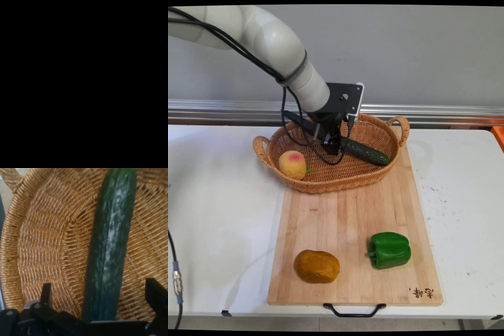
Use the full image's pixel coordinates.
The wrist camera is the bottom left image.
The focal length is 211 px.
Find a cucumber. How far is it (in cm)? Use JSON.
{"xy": [109, 252], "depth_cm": 20.1}
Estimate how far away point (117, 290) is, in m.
0.20
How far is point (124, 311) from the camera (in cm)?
23.8
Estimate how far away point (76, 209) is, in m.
0.25
